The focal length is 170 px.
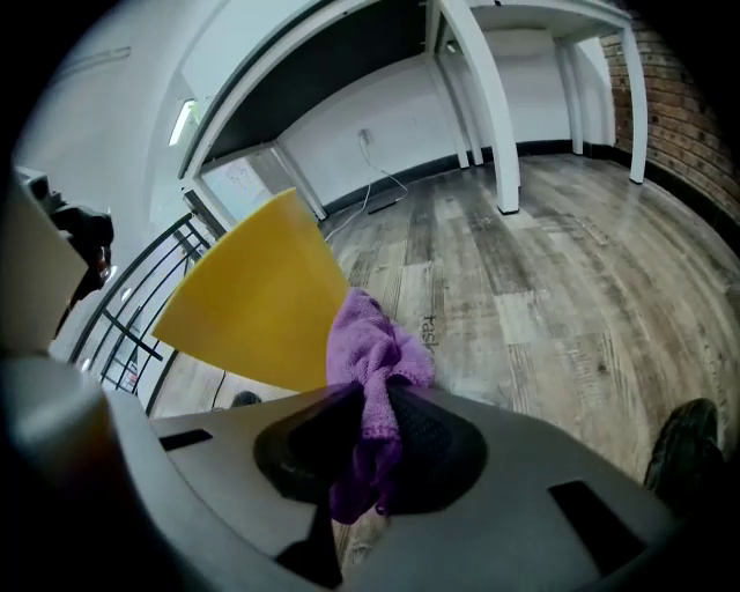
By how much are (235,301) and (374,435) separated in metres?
0.129

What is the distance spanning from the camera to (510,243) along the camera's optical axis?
36.1cm

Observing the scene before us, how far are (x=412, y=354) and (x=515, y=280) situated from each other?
1.041 feet

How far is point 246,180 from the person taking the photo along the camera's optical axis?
0.890m

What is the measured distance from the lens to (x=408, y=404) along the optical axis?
0.263ft

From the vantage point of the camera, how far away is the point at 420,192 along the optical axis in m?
0.852

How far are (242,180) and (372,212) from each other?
949 mm

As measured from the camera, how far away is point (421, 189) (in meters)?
0.881

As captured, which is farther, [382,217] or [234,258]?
[382,217]

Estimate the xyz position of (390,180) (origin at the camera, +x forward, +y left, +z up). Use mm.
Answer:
(1063, -108, 803)

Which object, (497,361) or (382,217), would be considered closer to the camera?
(497,361)

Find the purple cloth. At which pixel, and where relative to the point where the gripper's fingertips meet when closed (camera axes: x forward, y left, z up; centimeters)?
(368, 346), offset (1.2, -0.3, 1.9)

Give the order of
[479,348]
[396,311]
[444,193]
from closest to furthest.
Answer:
[479,348]
[396,311]
[444,193]

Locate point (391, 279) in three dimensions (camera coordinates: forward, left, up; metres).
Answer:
(0.463, -0.045, 0.051)

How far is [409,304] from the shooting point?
0.378 metres

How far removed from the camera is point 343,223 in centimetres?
100.3

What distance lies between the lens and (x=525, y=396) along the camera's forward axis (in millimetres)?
176

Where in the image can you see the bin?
[260, 302]

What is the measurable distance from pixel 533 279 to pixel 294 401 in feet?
1.372
